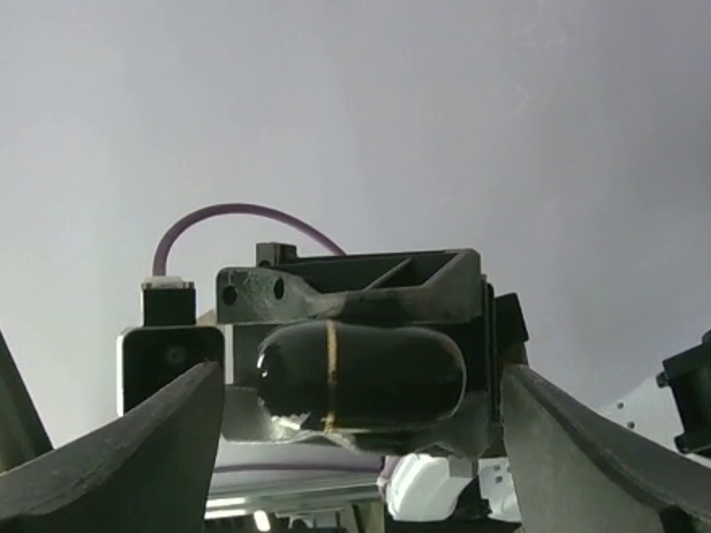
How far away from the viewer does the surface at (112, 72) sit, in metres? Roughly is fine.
0.72 m
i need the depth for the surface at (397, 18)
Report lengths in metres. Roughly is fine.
0.66 m
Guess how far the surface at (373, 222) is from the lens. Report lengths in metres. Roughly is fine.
0.74 m
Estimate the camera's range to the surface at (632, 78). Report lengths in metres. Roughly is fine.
0.65 m
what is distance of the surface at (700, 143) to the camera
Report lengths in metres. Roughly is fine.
0.66 m
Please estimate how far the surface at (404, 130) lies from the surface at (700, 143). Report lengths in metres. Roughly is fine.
0.32 m
